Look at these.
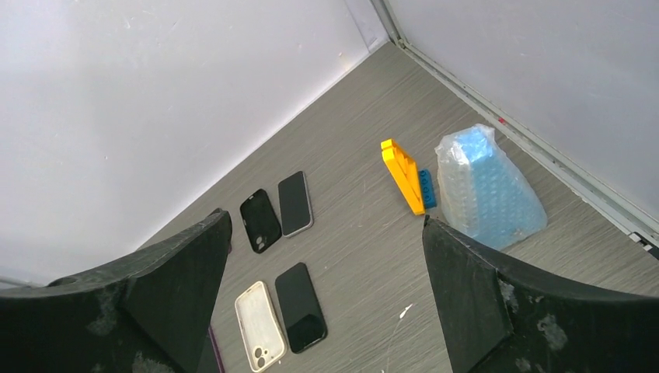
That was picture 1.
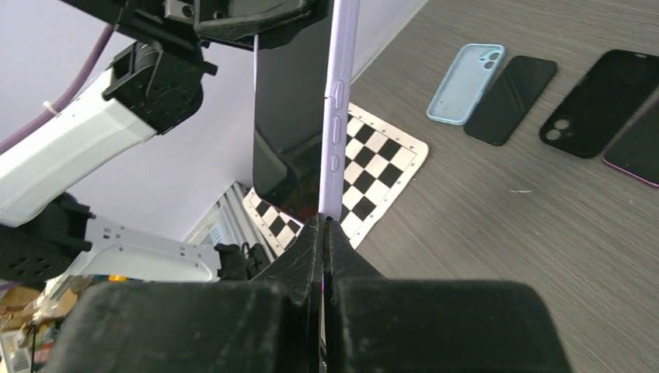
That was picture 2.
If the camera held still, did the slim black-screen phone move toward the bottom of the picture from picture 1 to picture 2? No.
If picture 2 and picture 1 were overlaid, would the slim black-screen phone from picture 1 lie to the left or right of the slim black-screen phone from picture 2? Left.
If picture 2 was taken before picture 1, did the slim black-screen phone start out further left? No.
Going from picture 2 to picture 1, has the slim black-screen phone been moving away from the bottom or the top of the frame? The top.
